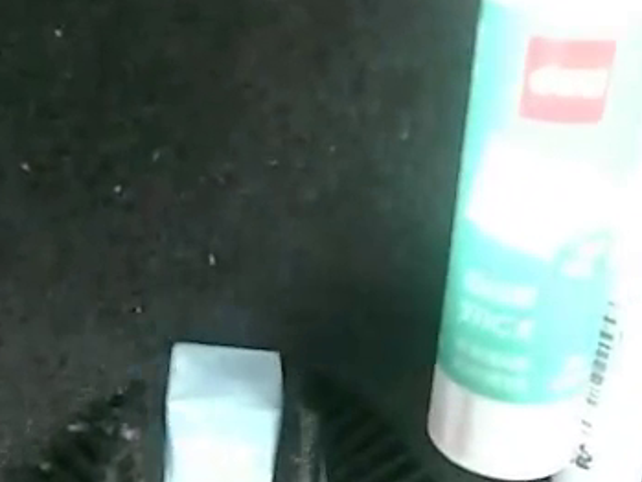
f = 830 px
The distance from the surface at (x=26, y=431) to the surface at (x=113, y=425) is 26 millimeters.
Depth comparison of the surface at (x=556, y=76) and the surface at (x=313, y=436): the farther is the surface at (x=313, y=436).
The image puts the surface at (x=67, y=137) at a depth of 109 millimeters.
Of the surface at (x=365, y=87) and the surface at (x=26, y=431), the one nearer the lens is the surface at (x=365, y=87).
From the viewpoint of this photo, the surface at (x=528, y=256) is 97 millimeters away.
The surface at (x=113, y=425) has a depth from the camera of 112 millimeters.
